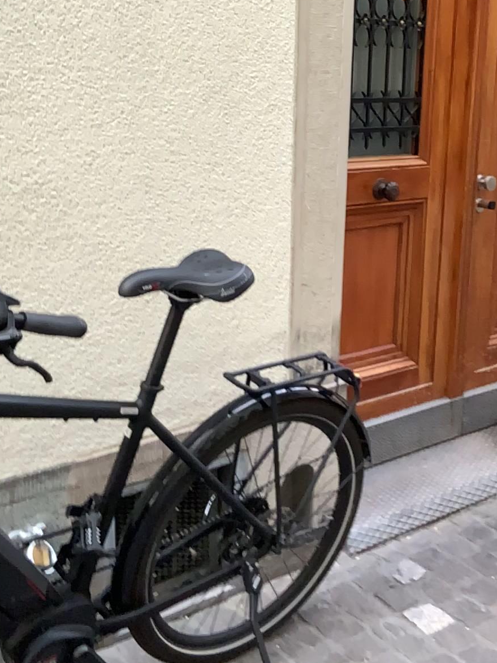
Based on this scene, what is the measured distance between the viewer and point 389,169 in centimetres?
297

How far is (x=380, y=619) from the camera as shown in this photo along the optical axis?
244cm

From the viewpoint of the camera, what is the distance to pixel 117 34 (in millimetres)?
1953

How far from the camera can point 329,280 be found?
2.50 metres

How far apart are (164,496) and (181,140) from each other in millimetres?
809

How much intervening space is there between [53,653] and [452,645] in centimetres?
102

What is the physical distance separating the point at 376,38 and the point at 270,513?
1507 millimetres

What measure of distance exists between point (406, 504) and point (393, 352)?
54 cm

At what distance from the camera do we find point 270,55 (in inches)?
86.8

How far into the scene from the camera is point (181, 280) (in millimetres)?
1705

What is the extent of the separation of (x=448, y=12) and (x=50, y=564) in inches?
83.5

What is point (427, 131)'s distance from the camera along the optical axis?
3.01m

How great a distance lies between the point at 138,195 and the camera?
6.86ft

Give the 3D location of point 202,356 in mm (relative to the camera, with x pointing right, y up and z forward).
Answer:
(-115, -62, 2314)

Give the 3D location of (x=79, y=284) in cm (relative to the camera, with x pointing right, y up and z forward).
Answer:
(-38, 11, 206)

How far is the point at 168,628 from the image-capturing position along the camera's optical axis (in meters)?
2.19

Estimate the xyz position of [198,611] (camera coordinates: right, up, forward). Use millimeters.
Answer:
(-127, -717, 2430)
